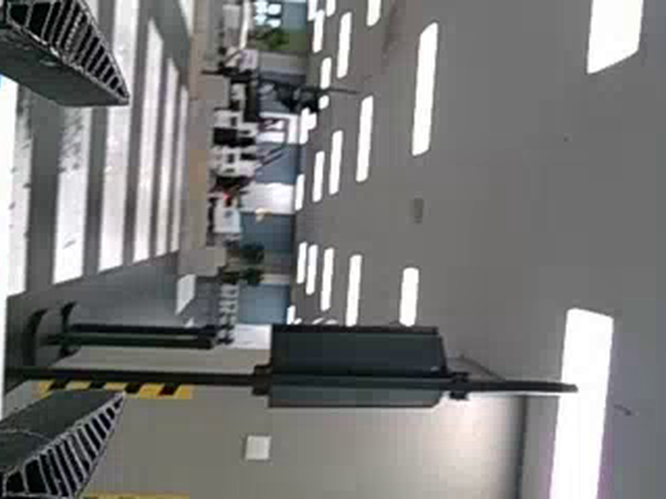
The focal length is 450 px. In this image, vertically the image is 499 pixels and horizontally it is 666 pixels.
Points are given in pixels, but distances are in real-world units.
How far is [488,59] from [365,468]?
2.866 m

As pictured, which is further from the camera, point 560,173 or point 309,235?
point 309,235

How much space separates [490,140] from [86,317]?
9.760 feet

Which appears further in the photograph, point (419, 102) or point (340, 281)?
point (340, 281)

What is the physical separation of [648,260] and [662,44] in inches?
35.06

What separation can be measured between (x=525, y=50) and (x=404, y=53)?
253.9 cm

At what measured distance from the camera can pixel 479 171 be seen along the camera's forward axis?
334.3cm

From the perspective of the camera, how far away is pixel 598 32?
90.18 inches

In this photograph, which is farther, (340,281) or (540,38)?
(340,281)

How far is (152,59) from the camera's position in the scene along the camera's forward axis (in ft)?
13.546

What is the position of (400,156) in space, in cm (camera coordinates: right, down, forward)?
(74.0, -103.3, 508.1)

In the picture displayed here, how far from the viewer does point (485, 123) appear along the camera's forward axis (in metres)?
3.299

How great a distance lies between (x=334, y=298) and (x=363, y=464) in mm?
5661

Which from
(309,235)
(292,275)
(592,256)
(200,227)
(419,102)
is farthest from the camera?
(292,275)

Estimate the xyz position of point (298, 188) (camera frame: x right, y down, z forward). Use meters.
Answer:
(-1.026, -1.793, 13.113)

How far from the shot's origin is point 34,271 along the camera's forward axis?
2.072 m

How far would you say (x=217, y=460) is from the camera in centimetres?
232.7

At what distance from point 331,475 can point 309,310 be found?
8448 mm

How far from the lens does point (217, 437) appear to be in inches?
91.62

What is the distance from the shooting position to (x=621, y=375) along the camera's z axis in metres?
2.020

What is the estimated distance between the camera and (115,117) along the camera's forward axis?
10.379 ft

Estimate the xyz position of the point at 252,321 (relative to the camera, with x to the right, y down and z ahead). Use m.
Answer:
(-2.425, 2.157, 13.403)

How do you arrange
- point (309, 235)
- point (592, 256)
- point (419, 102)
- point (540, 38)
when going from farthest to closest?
point (309, 235), point (419, 102), point (540, 38), point (592, 256)
